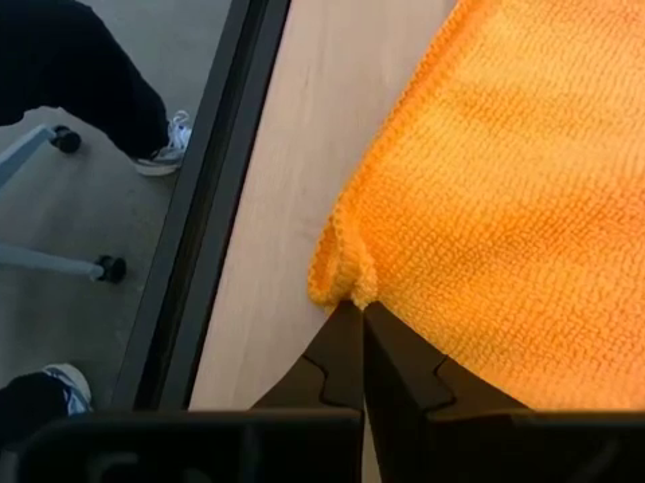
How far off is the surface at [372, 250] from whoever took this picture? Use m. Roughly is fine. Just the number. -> 0.11
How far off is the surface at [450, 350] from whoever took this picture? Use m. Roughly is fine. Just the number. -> 0.10
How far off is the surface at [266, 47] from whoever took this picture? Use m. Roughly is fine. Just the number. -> 0.13
